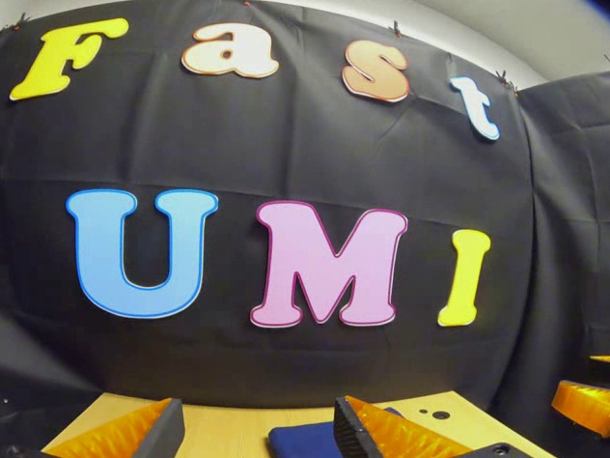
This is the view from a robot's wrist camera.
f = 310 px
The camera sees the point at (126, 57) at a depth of 54.1cm.
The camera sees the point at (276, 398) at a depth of 65.1cm.
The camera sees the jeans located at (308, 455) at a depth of 44.0cm.
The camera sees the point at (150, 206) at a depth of 56.2cm.
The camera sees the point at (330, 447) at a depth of 46.9cm.
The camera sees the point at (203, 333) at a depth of 60.1cm.
